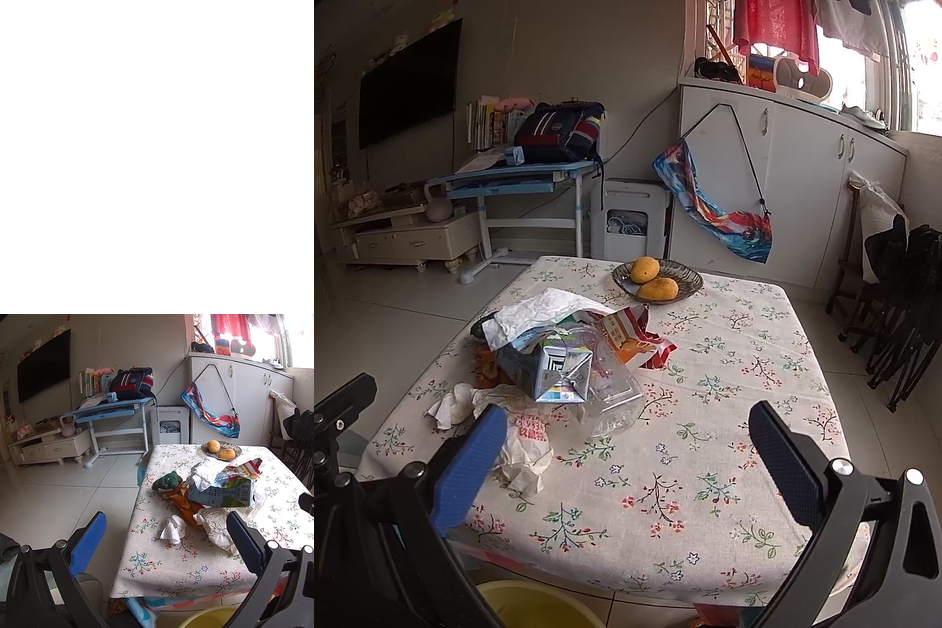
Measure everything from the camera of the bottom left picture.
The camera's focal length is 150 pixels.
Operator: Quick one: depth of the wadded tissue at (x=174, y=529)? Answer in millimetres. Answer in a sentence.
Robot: The depth of the wadded tissue at (x=174, y=529) is 238 millimetres.
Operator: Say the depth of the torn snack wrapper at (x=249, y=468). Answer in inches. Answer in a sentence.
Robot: Looking through the camera, the torn snack wrapper at (x=249, y=468) is about 10.6 inches away.
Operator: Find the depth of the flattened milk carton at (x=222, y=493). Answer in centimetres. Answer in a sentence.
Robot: The depth of the flattened milk carton at (x=222, y=493) is 23.0 centimetres.
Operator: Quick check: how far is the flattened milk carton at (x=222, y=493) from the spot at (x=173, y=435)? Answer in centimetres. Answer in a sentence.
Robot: In the real scene, the flattened milk carton at (x=222, y=493) and the spot at (x=173, y=435) are separated by 123.0 centimetres, point to point.
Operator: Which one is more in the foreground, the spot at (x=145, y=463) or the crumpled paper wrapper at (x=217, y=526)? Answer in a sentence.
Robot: Of the spot at (x=145, y=463) and the crumpled paper wrapper at (x=217, y=526), the shallower in depth is the crumpled paper wrapper at (x=217, y=526).
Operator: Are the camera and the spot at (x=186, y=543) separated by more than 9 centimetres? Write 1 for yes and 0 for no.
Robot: 1
